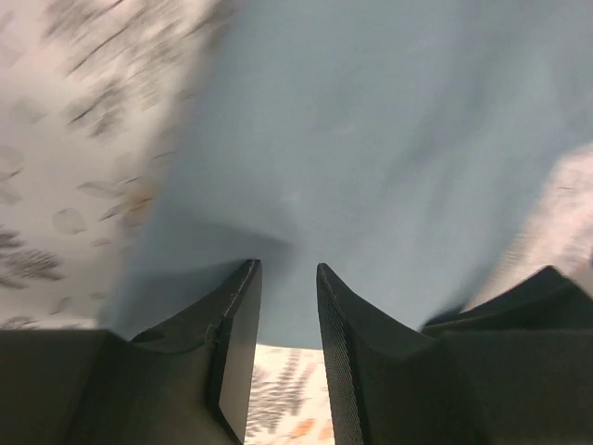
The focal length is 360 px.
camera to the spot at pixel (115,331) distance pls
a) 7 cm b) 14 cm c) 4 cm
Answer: b)
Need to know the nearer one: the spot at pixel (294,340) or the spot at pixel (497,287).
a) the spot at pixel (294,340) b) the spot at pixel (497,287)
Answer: a)
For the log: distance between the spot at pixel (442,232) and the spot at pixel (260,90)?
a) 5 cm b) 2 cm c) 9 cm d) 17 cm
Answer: d)
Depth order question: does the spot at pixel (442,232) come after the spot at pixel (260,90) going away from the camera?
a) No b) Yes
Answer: b)
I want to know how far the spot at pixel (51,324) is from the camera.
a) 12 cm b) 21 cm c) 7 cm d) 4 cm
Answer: a)
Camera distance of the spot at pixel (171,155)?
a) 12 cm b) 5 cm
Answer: a)
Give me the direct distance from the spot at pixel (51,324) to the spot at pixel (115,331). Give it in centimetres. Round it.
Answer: 2 cm.
